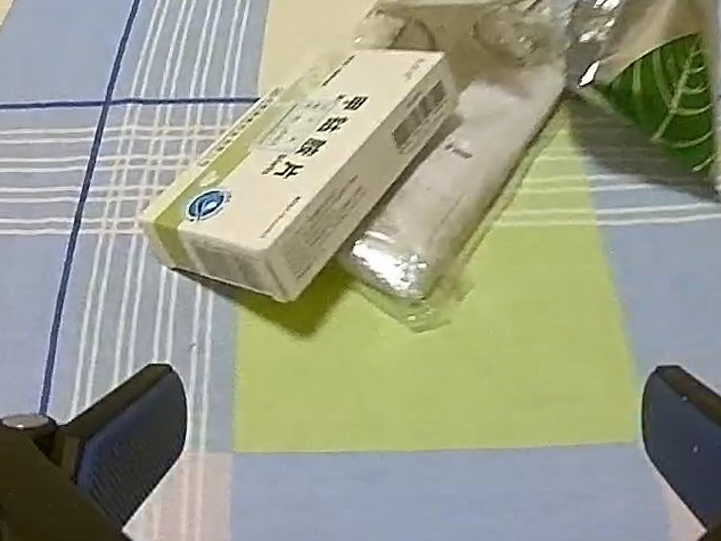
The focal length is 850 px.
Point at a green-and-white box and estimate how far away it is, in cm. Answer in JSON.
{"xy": [259, 214], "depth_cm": 29.4}
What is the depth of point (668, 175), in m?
0.370
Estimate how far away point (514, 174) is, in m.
0.368
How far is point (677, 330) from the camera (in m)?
0.318
